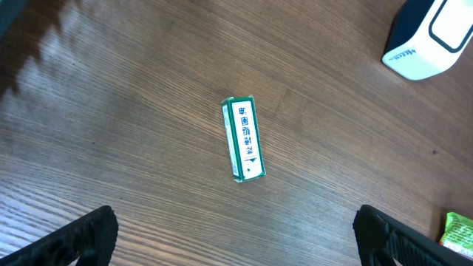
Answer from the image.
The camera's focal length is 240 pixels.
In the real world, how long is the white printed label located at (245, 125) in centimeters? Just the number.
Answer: 8.7
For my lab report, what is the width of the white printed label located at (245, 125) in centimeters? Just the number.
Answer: 2.4
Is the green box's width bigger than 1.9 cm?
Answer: yes
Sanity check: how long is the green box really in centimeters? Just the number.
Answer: 9.3
